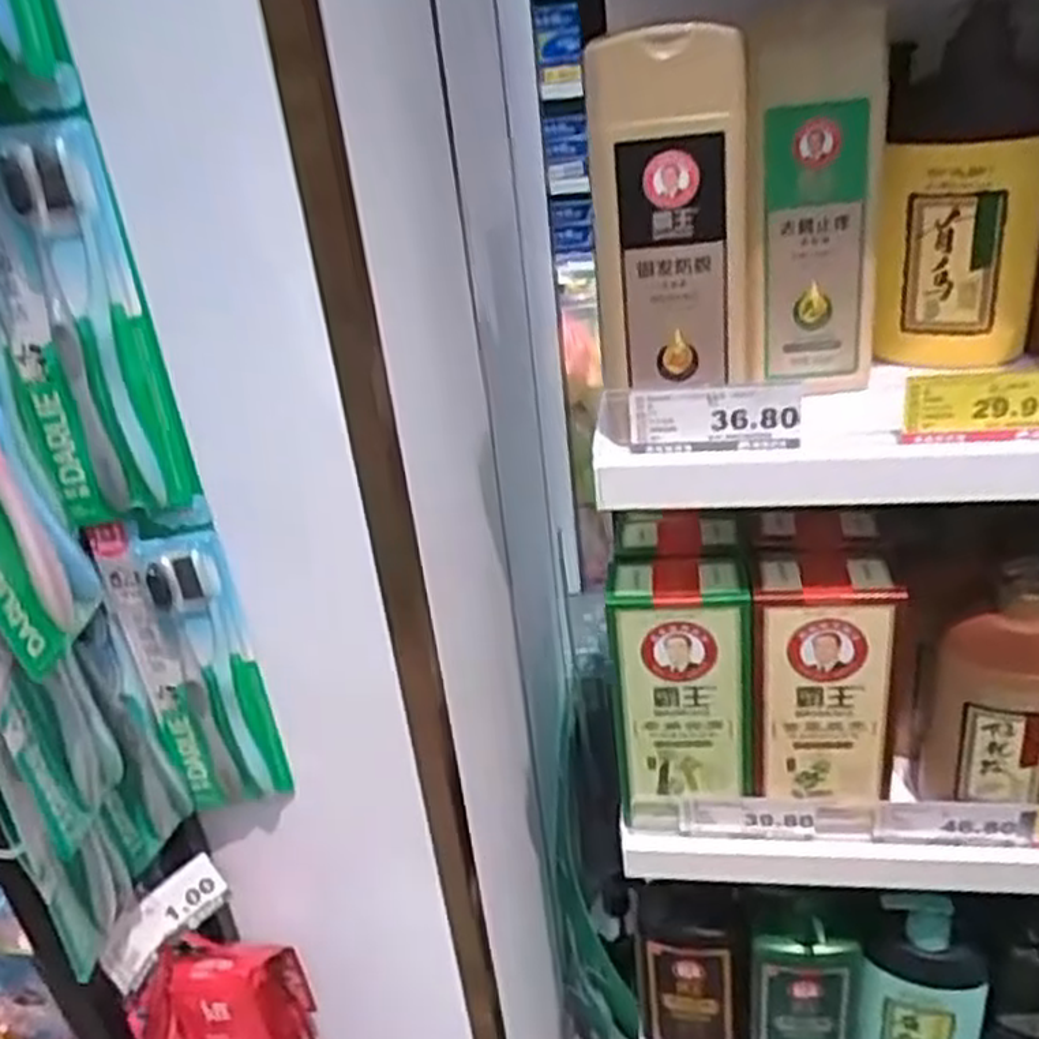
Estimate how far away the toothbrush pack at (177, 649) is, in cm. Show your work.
Endpoints: (134, 524), (224, 805)
Real size ~ 18.6 cm
Size in pixels = sqrt((224 - 134)**2 + (805 - 524)**2) = 295 px
Focal length ~ 980 px
Distance from the camera = focal length * real size / size in pixels = 980 * 18.6 / 295 = 61.8 cm
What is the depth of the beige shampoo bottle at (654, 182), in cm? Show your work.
Endpoints: (666, 23), (680, 389)
Real size ~ 19.8 cm
Size in pixels = sqrt((680 - 666)**2 + (389 - 23)**2) = 366 px
Distance from the camera = focal length * real size / size in pixels = 980 * 19.8 / 366 = 53.0 cm
